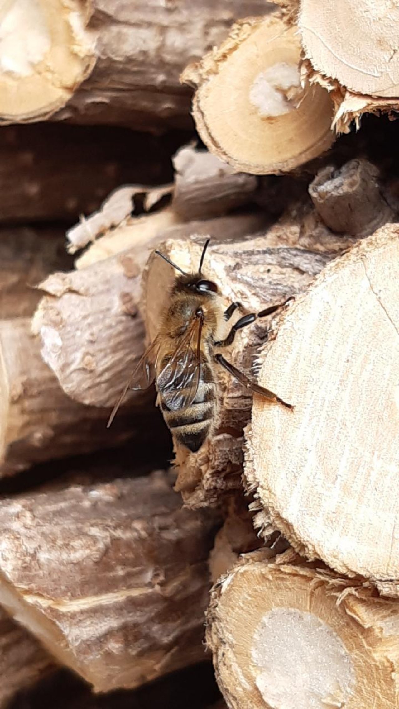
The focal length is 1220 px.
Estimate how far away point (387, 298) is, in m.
0.078
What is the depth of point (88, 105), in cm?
11.0
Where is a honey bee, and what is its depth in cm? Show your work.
Pixel: (193, 356)
Endpoints: (180, 443), (208, 239)
Apparent span = sqrt((208 - 180)^2 + (443 - 239)^2) = 206 px
True span ≈ 1.5 cm
Depth = focal length * true span / apparent span = 1220 * 1.5 / 206 = 8.9 cm
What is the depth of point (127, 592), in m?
0.097
